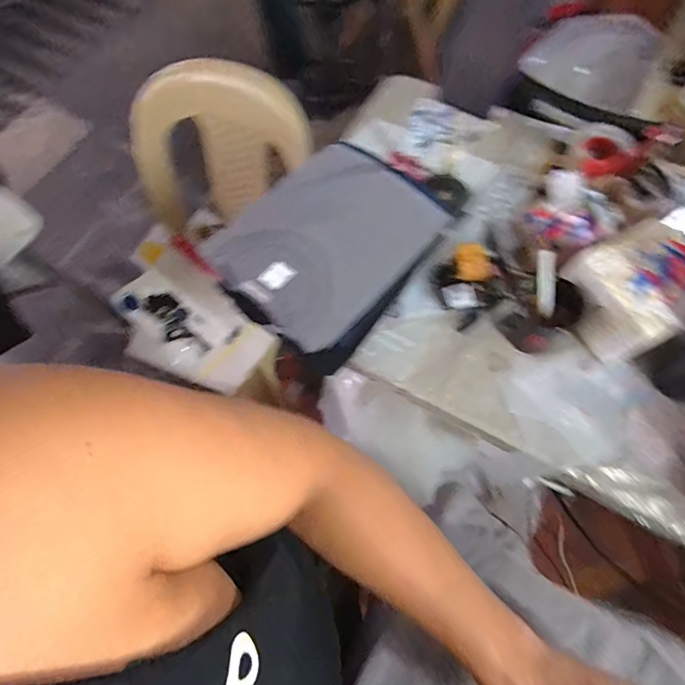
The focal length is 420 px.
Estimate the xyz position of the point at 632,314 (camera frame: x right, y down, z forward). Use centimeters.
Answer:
(38.4, -3.7, 55.8)

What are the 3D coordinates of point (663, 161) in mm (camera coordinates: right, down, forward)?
(580, -327, 762)

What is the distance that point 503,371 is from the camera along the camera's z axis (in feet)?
2.100

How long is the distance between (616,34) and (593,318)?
915 millimetres

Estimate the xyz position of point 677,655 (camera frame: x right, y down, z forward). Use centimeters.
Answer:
(32.3, 30.2, 40.6)

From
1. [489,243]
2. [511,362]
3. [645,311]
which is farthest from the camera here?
[489,243]

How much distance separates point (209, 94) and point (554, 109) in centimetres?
71.6

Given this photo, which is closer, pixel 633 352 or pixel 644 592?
pixel 633 352

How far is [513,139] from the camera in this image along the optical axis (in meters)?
0.815

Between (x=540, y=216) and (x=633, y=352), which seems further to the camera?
(x=540, y=216)

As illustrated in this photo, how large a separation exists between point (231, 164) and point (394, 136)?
44.4cm

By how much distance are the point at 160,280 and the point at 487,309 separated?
860 millimetres

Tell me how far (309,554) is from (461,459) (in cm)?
55.5

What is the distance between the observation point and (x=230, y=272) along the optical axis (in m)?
0.583

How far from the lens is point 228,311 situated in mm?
1111

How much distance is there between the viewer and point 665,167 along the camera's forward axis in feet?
2.494

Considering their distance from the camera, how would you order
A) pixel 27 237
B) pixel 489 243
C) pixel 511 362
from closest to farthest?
pixel 511 362, pixel 489 243, pixel 27 237

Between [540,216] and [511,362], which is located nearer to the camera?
[511,362]

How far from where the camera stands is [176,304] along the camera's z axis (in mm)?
1123

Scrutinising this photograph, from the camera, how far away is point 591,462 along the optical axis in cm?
62.3

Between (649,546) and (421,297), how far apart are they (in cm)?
116.9

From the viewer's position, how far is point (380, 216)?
60.3cm

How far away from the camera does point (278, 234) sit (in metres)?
0.573
